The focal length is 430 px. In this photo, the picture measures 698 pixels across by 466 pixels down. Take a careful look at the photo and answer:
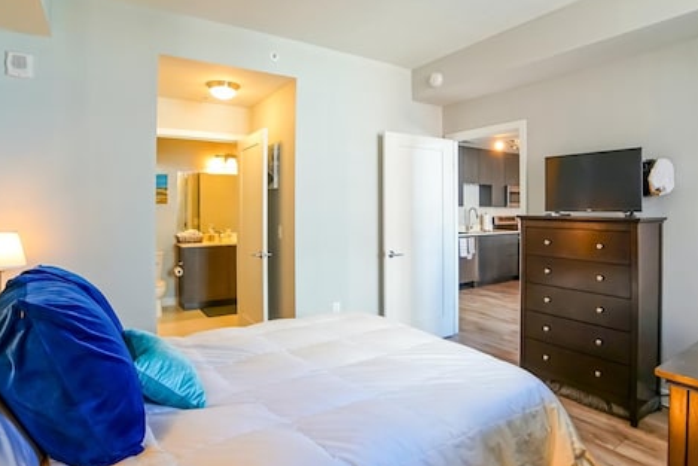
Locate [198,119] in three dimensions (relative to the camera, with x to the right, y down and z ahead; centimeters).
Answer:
(-152, -116, 459)

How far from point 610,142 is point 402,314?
2349mm

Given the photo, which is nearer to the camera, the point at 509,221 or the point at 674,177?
the point at 674,177

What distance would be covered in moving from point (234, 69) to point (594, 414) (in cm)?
366

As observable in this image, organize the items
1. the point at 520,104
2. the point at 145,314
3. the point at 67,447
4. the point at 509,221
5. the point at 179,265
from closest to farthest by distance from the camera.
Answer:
the point at 67,447, the point at 145,314, the point at 520,104, the point at 179,265, the point at 509,221

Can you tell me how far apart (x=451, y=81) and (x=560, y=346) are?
2.45 metres

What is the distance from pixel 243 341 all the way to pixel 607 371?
2290mm

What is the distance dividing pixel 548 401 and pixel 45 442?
1.60 metres

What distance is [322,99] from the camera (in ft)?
12.7

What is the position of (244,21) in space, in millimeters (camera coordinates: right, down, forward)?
(-777, -1613, 3373)

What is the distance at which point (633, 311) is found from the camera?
2545 millimetres

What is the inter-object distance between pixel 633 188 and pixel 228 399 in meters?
2.71

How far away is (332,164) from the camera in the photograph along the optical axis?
3.95 meters

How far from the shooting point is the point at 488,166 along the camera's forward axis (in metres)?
7.69

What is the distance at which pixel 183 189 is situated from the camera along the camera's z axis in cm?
649

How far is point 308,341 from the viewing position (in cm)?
217

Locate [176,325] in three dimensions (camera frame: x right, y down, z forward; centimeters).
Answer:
(-198, 107, 524)

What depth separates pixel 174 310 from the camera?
6017 mm

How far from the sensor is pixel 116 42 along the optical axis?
10.2 feet

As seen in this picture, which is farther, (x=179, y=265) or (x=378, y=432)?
(x=179, y=265)

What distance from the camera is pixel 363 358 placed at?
6.29 ft

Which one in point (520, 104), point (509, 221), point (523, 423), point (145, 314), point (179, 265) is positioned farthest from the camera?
point (509, 221)

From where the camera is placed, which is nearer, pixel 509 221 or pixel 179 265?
pixel 179 265
